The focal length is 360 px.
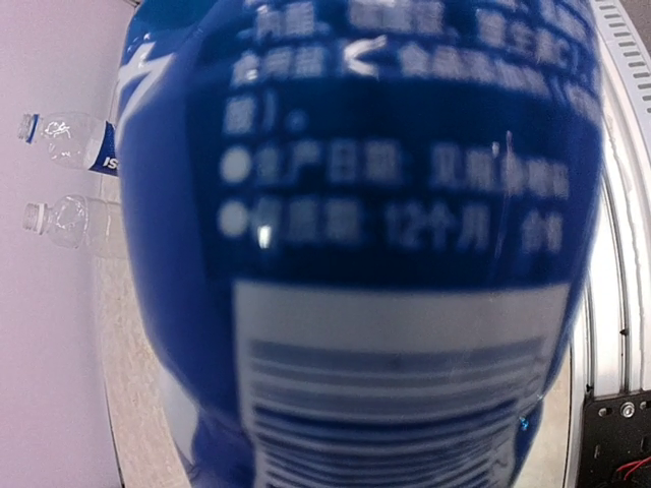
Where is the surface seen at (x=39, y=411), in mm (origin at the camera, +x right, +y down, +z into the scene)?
(-510, 296, 444)

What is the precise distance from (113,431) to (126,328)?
22.9cm

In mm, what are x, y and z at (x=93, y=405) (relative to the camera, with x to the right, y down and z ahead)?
(-452, 310, 545)

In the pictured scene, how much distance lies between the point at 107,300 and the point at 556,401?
65.2 cm

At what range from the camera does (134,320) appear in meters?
0.49

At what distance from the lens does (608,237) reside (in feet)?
0.69

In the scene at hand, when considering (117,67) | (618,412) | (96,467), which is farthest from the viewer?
(117,67)

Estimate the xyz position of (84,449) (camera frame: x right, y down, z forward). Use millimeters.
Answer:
(-464, 394, 500)

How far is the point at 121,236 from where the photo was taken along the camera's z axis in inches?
13.73

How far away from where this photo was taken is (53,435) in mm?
453

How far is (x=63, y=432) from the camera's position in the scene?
0.47 m

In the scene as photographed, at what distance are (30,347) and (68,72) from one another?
0.56 meters

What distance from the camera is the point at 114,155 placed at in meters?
0.34

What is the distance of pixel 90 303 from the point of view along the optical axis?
1.924ft

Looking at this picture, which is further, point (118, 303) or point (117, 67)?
point (117, 67)

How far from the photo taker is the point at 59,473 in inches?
17.18

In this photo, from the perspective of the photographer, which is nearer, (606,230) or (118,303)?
(606,230)

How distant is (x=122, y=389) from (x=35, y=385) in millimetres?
176

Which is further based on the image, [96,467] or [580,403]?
[96,467]

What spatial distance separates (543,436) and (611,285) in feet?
0.42

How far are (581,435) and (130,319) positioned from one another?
23.06 inches

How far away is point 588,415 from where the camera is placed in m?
0.20

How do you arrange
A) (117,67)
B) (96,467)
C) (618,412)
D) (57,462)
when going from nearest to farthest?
(618,412) < (57,462) < (96,467) < (117,67)
